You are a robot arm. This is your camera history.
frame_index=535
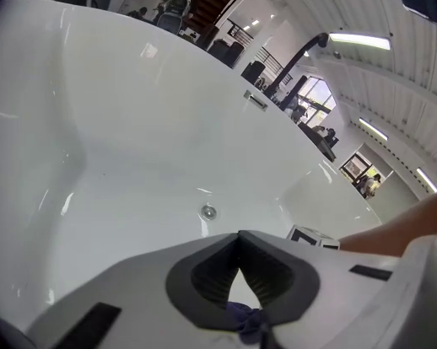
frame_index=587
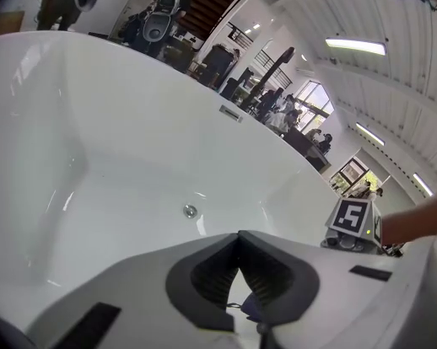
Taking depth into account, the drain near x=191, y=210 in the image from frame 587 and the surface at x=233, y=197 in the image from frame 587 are 27.9 cm apart.
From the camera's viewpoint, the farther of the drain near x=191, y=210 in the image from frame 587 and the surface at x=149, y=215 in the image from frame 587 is the drain near x=191, y=210 in the image from frame 587.
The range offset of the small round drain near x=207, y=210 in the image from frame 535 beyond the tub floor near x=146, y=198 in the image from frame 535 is 11.0 cm.
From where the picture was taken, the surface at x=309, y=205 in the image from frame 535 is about 67.8 cm away.
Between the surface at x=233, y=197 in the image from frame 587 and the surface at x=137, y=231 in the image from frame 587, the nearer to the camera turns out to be the surface at x=137, y=231 in the image from frame 587.
